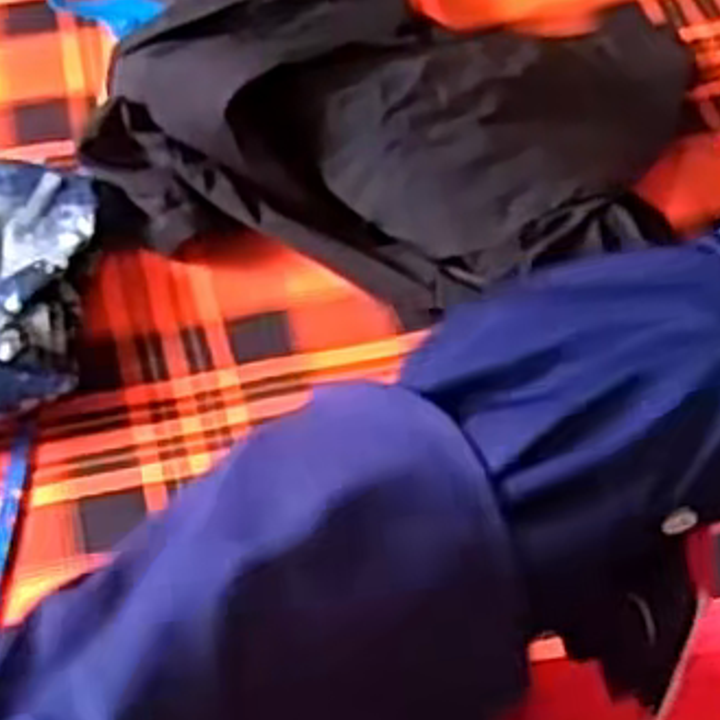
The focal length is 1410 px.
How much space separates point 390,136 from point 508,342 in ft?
1.572

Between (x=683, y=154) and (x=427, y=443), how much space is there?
678 millimetres

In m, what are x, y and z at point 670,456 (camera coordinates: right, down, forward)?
(0.092, 0.029, 0.419)

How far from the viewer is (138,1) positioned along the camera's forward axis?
1138 mm

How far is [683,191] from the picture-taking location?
1.025 metres

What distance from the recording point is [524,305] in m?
0.453

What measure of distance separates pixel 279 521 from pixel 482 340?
9.2cm

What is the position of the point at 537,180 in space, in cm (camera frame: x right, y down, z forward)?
(11.2, -11.3, 89.3)

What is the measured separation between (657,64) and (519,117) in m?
0.150

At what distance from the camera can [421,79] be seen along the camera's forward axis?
93.8 centimetres

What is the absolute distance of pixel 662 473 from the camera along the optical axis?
422 millimetres

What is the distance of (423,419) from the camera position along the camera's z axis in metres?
0.434

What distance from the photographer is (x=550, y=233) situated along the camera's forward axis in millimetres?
868

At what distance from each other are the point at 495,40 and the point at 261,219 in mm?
216

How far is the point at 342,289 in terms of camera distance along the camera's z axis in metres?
0.960

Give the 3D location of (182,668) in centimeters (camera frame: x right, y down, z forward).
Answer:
(-4.9, 8.6, 38.9)

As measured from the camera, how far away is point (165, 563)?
1.372ft
